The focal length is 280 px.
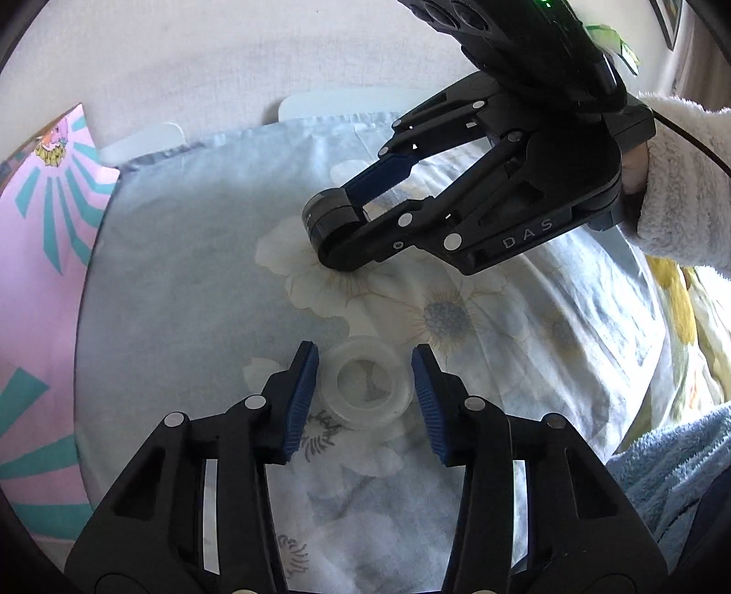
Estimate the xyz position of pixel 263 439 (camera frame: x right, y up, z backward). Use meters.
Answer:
(-0.028, -0.039, -0.068)

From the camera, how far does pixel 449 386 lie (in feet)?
0.298

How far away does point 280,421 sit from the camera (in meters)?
0.075

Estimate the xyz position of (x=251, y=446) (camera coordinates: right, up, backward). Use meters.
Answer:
(-0.029, -0.039, -0.063)

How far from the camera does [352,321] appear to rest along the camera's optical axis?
16.3cm

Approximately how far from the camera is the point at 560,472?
0.050 m

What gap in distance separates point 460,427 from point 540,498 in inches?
1.30

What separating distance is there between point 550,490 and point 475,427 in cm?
3.0

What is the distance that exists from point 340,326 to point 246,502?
0.392 ft

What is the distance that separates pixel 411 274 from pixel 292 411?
0.412 feet

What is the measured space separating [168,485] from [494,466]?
0.081m

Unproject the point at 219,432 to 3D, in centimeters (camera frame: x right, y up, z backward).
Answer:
(-4.4, -4.1, -7.1)

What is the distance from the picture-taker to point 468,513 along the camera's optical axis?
0.043m

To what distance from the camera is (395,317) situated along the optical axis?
0.548ft

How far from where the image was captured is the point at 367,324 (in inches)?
6.41

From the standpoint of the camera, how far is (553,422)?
6.8 cm

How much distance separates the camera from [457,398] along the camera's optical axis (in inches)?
3.33
